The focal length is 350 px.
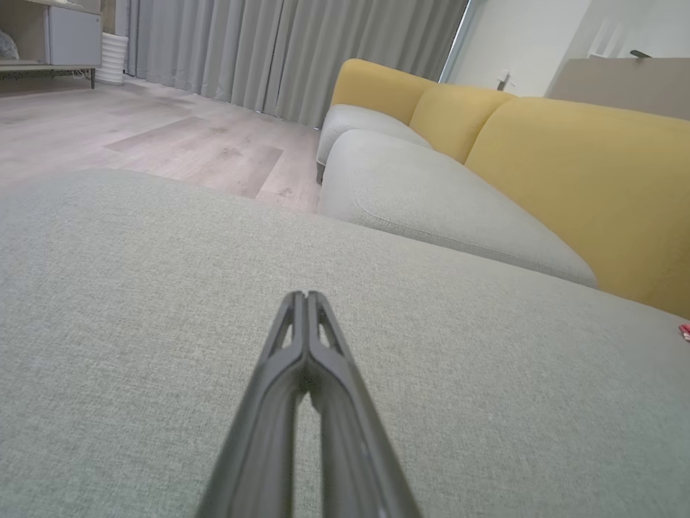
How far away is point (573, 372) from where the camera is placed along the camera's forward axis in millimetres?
300

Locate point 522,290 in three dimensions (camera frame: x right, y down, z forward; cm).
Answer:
(20.1, 3.6, 42.4)

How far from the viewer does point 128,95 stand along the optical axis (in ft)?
7.963

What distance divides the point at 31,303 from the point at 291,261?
0.195 metres

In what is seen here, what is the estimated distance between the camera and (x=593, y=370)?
1.029ft

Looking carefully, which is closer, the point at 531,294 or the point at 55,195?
the point at 55,195

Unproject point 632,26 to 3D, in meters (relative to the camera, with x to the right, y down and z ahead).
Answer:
(1.236, -0.998, 1.617)

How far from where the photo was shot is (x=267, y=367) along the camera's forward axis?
7.4cm

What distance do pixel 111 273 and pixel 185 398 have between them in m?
0.123

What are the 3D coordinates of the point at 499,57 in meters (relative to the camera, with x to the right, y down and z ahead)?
(0.951, -1.250, 2.322)

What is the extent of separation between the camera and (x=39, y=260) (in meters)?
0.228

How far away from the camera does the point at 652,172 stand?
2.553ft

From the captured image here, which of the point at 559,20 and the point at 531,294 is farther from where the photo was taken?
the point at 559,20

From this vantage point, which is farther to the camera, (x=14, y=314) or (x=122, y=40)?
(x=122, y=40)

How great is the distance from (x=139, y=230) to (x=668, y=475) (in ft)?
1.442

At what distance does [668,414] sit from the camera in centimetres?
29.4

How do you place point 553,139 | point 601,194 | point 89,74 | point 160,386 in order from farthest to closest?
point 89,74, point 553,139, point 601,194, point 160,386

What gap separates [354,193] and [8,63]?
6.957 feet

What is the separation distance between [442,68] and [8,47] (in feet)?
10.636

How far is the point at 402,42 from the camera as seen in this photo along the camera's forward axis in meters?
3.247

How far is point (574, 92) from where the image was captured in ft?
5.146

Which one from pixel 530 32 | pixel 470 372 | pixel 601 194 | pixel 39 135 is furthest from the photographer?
pixel 530 32

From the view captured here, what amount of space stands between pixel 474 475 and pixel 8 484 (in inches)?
8.84
